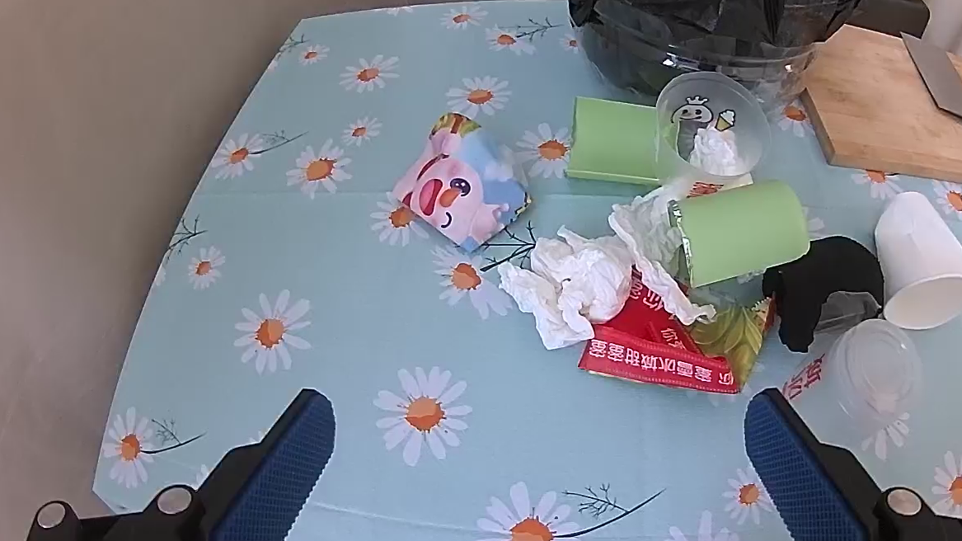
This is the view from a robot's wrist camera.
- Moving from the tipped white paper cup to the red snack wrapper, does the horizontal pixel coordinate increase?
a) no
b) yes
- a) no
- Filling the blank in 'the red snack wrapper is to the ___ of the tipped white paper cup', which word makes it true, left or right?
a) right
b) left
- b) left
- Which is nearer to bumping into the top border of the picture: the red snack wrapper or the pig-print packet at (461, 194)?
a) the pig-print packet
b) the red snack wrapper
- a) the pig-print packet
